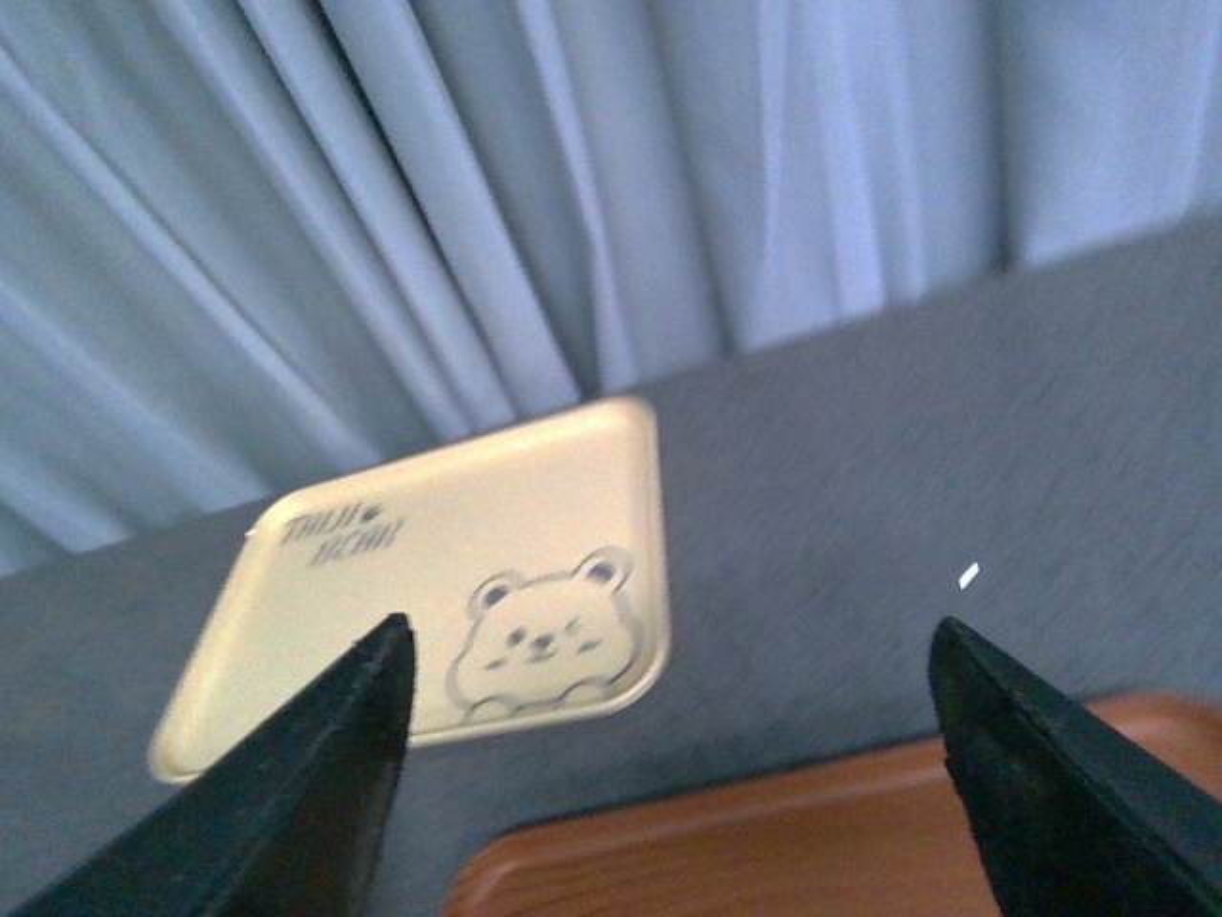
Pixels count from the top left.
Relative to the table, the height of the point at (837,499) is 0 mm.
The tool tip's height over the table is 226 mm.
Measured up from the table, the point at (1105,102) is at 102 mm.
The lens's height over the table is 307 mm.
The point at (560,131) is 186 mm above the table.
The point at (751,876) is 0 mm above the table.
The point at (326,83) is 252 mm above the table.
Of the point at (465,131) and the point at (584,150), the point at (465,131) is higher.
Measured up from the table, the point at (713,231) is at 95 mm.
